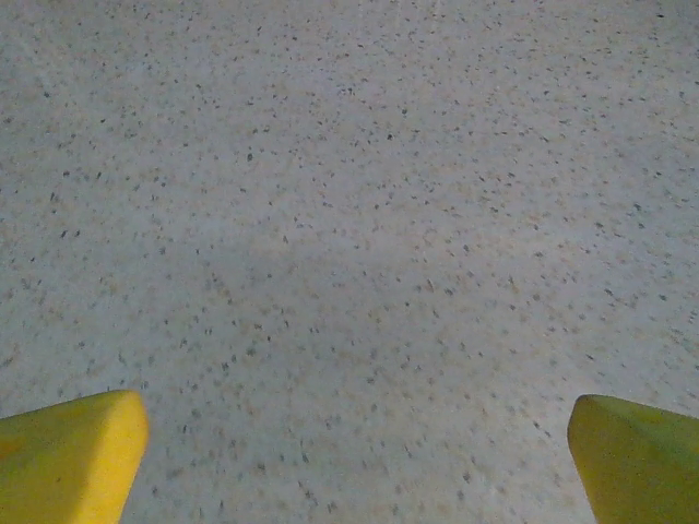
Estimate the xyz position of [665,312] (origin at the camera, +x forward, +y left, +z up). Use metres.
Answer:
(0.197, -0.148, -0.024)

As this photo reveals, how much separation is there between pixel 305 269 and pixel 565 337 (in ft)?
0.40

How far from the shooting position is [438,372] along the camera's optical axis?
0.18 metres

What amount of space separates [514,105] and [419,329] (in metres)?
0.16

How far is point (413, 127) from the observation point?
24.8 centimetres

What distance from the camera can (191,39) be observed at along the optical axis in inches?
11.06

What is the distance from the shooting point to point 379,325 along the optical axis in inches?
7.54

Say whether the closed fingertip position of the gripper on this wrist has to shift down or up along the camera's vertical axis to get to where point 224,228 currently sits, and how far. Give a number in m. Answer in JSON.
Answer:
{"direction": "up", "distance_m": 0.051}

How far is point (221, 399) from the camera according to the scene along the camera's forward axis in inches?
6.92

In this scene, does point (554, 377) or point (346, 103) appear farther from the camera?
point (346, 103)

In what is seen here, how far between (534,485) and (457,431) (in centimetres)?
3.4

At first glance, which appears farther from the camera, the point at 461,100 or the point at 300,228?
the point at 461,100

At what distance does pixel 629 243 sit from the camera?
21.4 cm

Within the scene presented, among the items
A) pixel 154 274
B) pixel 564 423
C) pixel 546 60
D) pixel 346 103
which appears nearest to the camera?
pixel 564 423

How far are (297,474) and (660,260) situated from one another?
0.20m

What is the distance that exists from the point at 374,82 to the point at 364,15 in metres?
0.07

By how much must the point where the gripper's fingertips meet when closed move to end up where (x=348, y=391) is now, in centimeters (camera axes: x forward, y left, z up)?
(8.5, 0.1, -2.0)

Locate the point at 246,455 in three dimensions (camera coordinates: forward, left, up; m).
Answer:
(0.166, 0.040, -0.076)

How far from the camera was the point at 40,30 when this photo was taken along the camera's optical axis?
28.3cm

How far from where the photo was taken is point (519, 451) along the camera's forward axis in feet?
0.55

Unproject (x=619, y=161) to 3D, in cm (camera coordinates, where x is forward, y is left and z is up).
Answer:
(23.9, -15.4, 5.7)

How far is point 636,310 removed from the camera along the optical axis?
0.20 m

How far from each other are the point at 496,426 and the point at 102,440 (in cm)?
14.6

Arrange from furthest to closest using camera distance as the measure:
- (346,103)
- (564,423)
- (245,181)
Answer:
1. (346,103)
2. (245,181)
3. (564,423)

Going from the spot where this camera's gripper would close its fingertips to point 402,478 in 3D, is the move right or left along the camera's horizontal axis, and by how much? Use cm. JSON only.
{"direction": "right", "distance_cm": 1.9}

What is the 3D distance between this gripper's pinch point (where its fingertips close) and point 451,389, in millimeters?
98
